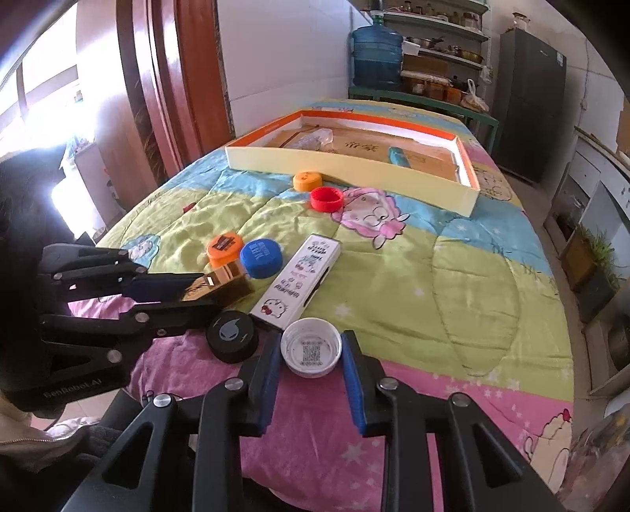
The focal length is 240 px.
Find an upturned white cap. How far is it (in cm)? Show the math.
Position in the image: (312, 347)
Edge pixels: (303, 377), (319, 318)
Apparent span = √((319 - 303)² + (377 - 318)²) = 61 px
True span ≈ 3.0 cm
Depth = focal length · true span / apparent span = 240 · 3.0 / 61 = 11.8 cm
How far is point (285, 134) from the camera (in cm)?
34.6
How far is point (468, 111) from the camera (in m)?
0.797
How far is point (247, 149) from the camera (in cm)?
25.2
